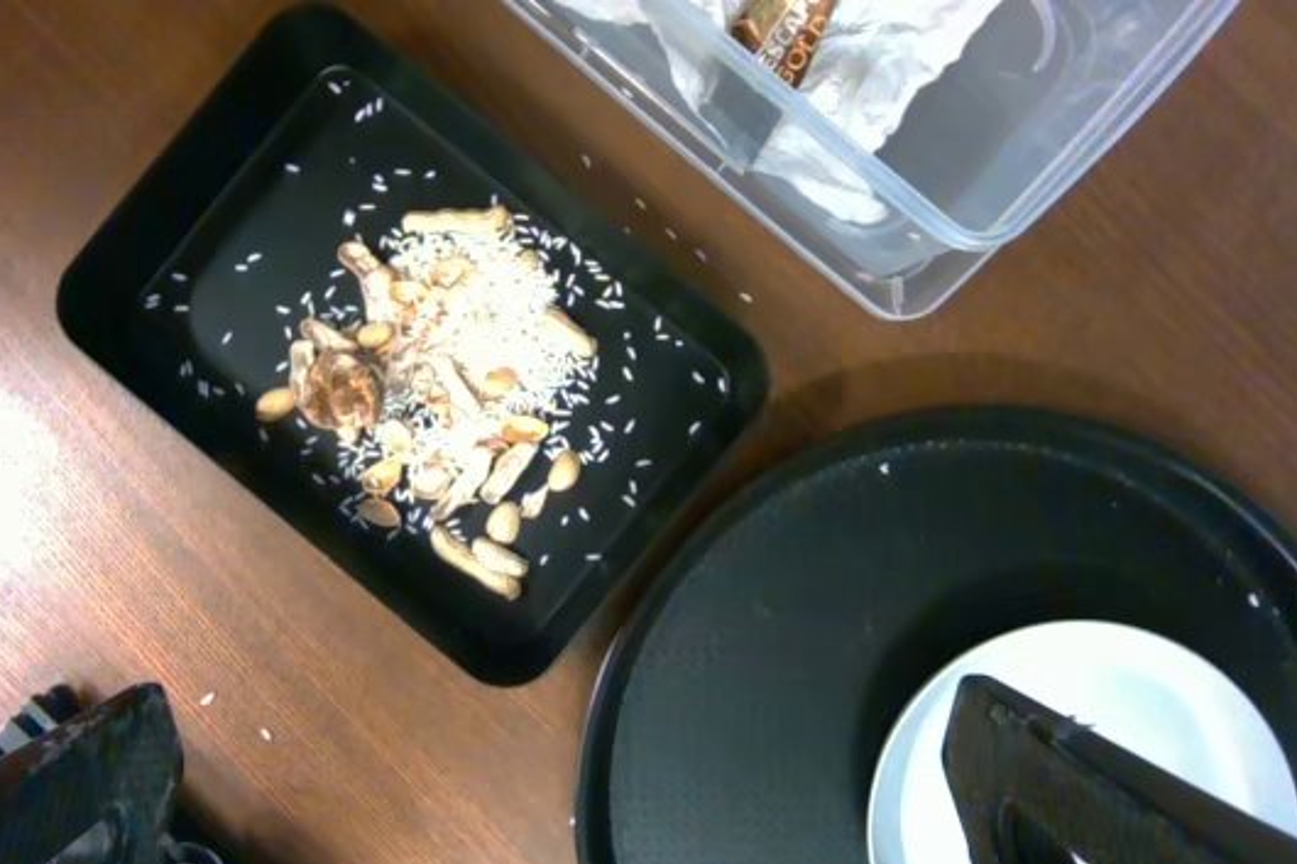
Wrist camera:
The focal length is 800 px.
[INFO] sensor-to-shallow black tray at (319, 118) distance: 38 centimetres
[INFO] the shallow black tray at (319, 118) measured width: 28 centimetres
